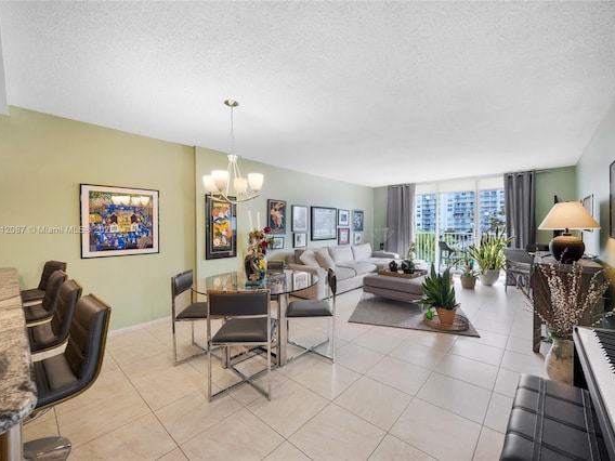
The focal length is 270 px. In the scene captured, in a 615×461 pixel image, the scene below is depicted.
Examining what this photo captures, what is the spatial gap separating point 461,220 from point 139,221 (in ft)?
22.1

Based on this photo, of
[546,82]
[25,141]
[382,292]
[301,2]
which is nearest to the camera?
[301,2]

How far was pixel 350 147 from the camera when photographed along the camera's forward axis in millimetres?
3930

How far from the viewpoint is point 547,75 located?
76.4 inches

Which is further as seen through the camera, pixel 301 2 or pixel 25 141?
pixel 25 141

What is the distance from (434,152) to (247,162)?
304 cm

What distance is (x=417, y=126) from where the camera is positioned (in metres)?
3.02

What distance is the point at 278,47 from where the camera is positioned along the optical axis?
1757 mm

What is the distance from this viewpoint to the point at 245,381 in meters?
2.28

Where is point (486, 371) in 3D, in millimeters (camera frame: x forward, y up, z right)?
(2295, -1260, 1608)

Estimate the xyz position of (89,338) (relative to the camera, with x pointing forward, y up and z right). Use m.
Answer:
(1.35, -0.52, -1.04)

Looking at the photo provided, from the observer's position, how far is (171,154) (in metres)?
3.75

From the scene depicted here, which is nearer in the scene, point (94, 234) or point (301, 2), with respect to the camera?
point (301, 2)

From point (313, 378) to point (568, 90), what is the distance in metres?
3.29

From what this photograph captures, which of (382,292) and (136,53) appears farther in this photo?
(382,292)

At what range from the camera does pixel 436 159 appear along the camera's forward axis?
4506mm

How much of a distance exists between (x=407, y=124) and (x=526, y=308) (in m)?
3.35

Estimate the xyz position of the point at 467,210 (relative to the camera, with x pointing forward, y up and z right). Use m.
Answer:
(6.41, 0.50, 3.99)

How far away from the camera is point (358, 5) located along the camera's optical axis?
1411 millimetres

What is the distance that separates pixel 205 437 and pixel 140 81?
263cm

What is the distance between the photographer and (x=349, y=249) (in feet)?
20.3

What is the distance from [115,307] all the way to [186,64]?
287cm

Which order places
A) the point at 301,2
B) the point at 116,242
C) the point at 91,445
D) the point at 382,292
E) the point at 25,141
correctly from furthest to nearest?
the point at 382,292 → the point at 116,242 → the point at 25,141 → the point at 91,445 → the point at 301,2
